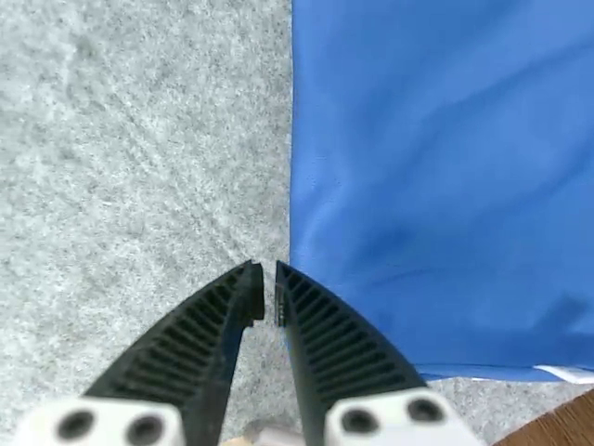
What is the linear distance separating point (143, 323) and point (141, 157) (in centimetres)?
8.6

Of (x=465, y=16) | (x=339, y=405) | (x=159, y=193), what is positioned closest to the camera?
(x=339, y=405)

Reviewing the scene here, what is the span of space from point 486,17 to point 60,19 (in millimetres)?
164

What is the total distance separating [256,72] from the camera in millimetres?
177

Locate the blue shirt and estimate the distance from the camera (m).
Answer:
[436, 187], 0.158 m

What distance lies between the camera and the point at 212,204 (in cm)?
19.6

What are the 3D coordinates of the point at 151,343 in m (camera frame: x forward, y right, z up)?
(0.095, -0.031, -0.028)

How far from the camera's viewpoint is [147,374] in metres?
0.087

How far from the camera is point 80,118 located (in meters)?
0.185

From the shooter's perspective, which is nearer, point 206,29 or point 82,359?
point 206,29

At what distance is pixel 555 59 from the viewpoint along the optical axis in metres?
0.143

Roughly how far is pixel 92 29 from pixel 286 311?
14.3cm

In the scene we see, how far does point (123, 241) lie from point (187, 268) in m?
0.032

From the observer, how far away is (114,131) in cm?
18.7

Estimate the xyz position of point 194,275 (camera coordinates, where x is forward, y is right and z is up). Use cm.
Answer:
(20.8, -4.8, -2.9)

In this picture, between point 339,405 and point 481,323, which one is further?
point 481,323

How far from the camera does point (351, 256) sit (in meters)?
0.164

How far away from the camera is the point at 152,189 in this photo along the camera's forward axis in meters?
0.195
